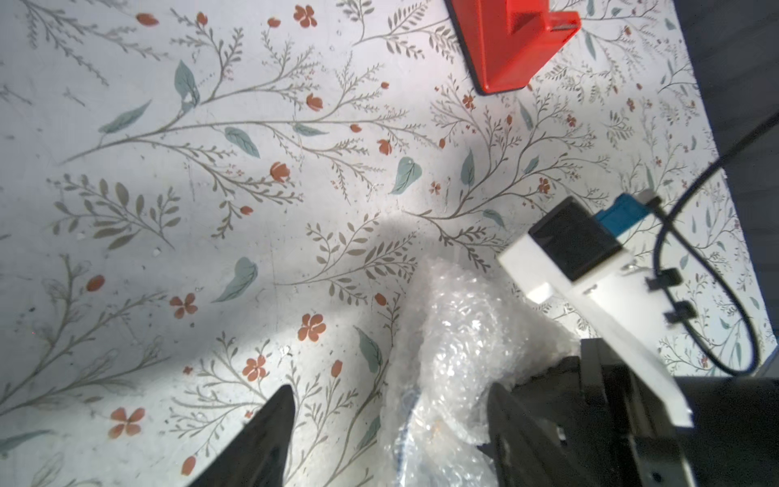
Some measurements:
**Question:** If the two vertical halves of the frame changed places, would the red tape dispenser at pixel <512, 34> be found to the left of the centre line?
**Answer:** yes

**Question:** If the photo were rotated a quarter turn counterclockwise, would the red tape dispenser at pixel <512, 34> end up nearer the bottom or top?
**Answer:** top

